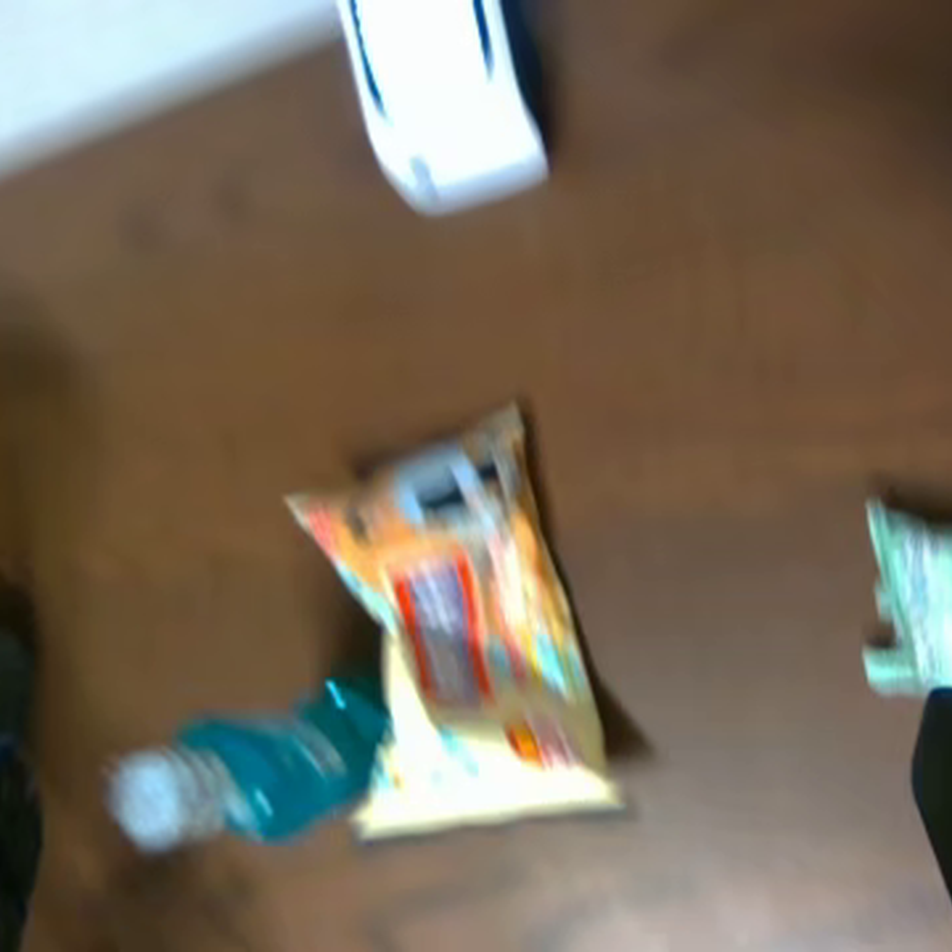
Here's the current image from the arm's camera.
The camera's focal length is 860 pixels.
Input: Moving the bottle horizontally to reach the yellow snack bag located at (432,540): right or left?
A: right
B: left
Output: A
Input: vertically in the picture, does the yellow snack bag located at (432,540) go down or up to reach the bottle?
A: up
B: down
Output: B
